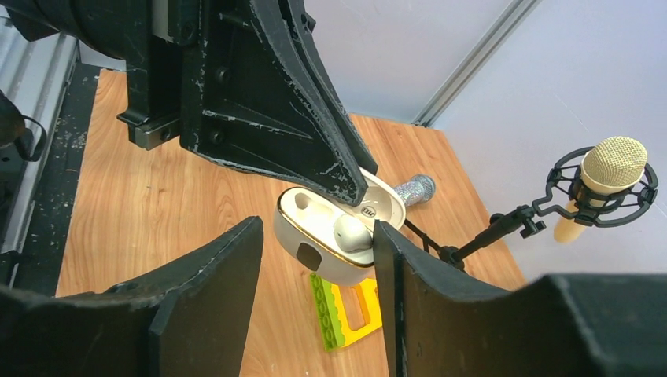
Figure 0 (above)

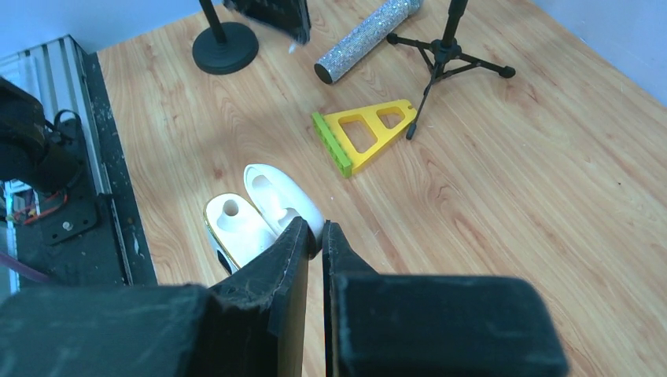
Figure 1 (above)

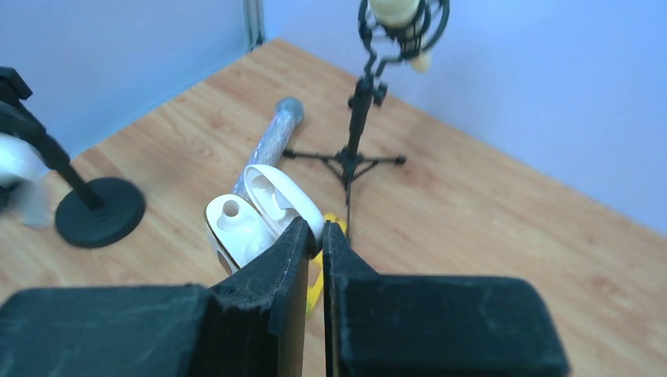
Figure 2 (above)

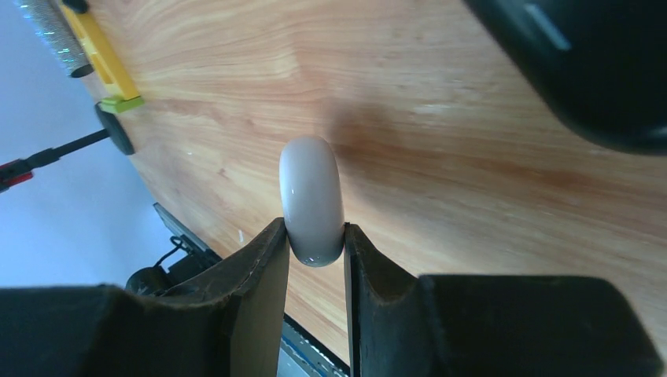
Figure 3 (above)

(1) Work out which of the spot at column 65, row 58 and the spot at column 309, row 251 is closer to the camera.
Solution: The spot at column 309, row 251
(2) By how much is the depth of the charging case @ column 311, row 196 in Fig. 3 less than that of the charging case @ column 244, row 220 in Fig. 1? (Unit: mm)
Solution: 27 millimeters
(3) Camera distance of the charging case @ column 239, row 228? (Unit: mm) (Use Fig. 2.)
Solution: Approximately 146 millimeters
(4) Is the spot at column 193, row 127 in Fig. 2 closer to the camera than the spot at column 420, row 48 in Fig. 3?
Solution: No
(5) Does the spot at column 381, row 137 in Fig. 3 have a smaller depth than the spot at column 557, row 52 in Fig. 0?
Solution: Yes
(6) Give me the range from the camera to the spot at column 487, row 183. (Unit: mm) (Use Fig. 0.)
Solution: Approximately 714 millimeters
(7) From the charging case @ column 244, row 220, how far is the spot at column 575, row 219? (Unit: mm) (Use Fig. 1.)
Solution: Approximately 421 millimeters
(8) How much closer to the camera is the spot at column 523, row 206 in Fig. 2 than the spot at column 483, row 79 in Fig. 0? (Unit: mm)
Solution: 202 millimeters
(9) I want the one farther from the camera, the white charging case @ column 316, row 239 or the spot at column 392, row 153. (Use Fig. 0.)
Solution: The spot at column 392, row 153
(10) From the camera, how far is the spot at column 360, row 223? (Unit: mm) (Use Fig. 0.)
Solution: Approximately 148 millimeters
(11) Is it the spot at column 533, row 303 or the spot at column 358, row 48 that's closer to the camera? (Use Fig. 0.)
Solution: The spot at column 533, row 303
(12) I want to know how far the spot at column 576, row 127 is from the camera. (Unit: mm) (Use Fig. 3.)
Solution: Approximately 66 millimeters
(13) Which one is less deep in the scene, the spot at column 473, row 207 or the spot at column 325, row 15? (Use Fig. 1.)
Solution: The spot at column 473, row 207
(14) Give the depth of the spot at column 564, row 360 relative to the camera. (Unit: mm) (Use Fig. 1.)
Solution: Approximately 29 millimeters
